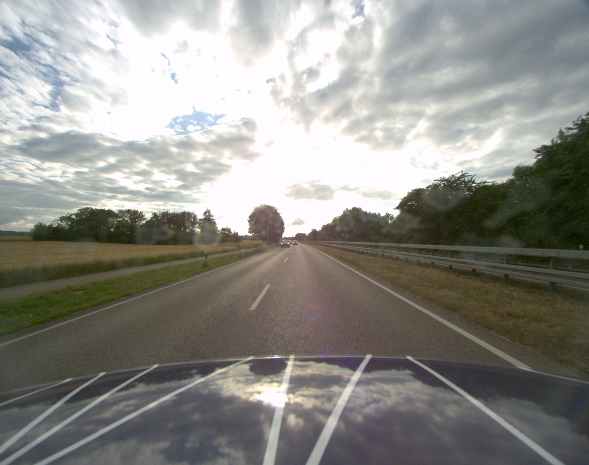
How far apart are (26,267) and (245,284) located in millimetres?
14659

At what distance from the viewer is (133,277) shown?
14.5 metres

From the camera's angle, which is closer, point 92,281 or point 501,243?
point 92,281

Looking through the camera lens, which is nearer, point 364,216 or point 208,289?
point 208,289

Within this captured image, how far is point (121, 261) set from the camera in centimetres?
1863

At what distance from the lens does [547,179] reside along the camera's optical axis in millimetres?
15011

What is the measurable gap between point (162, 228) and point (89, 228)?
16.3m

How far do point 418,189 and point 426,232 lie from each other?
6.50 m

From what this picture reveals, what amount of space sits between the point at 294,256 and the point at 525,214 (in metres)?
20.1

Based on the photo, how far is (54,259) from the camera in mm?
17645

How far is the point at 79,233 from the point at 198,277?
65.9 metres

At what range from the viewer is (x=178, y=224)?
69.7 meters

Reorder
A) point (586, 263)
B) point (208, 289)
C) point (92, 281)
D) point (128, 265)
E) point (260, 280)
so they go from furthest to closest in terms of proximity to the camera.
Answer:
1. point (128, 265)
2. point (92, 281)
3. point (260, 280)
4. point (208, 289)
5. point (586, 263)

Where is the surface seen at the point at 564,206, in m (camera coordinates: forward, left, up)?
(14.81, -17.34, 1.63)

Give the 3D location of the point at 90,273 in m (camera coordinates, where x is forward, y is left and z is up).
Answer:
(15.47, 14.13, -2.84)

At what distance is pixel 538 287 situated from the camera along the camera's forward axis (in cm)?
713

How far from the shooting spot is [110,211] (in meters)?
57.7

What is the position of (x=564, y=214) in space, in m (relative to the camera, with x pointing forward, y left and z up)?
(15.22, -17.83, 1.19)

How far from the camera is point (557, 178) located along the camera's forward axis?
1450cm

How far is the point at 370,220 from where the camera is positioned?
5848 centimetres

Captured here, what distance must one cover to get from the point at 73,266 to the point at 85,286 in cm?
466

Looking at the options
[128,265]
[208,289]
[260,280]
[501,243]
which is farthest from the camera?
[501,243]

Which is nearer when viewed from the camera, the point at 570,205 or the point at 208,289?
the point at 208,289
